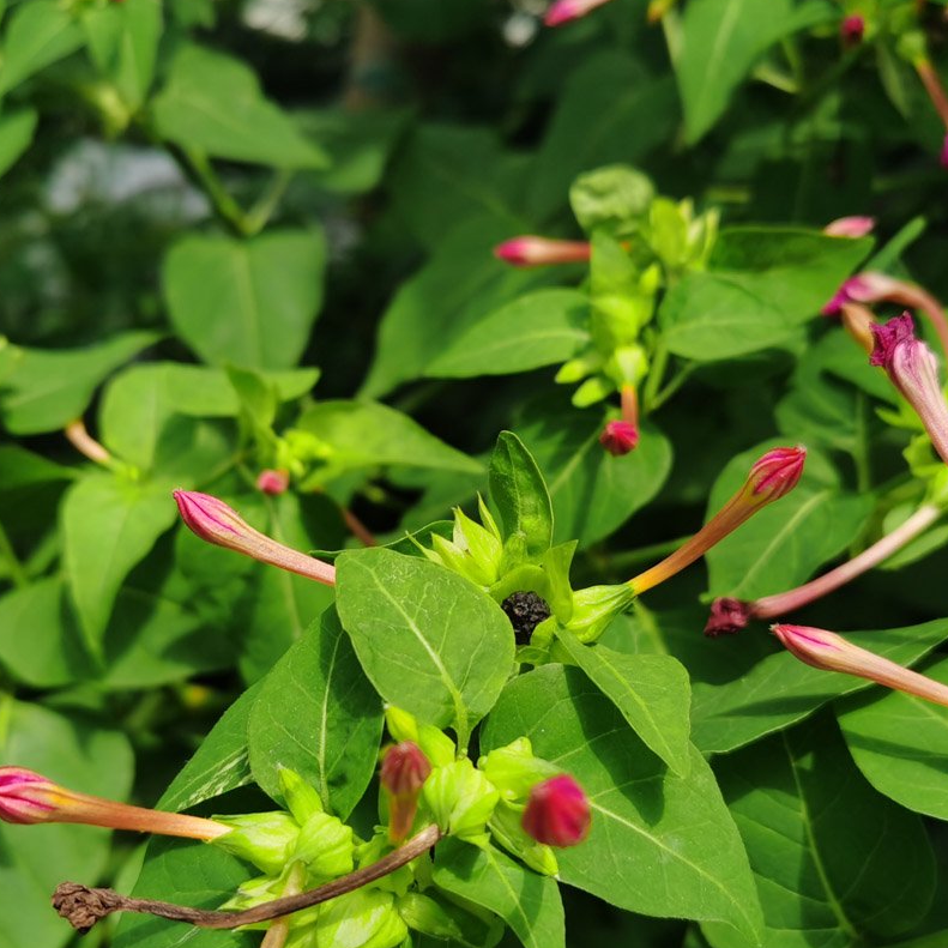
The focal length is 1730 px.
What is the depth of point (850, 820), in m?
0.24
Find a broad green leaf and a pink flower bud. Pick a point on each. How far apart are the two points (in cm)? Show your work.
Broad green leaf: pixel (802, 684), depth ~ 22.2 cm
Pink flower bud: pixel (245, 536), depth ~ 21.2 cm
Difference across the image ~ 7.3 cm
Depth difference = 22.2 - 21.2 = 1.0 cm
Straight-line distance = sqrt(difference across the image**2 + depth difference**2) = sqrt(7.3**2 + 1.0**2) = 7.4 cm
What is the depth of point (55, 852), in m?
0.29
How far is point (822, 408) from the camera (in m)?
0.27
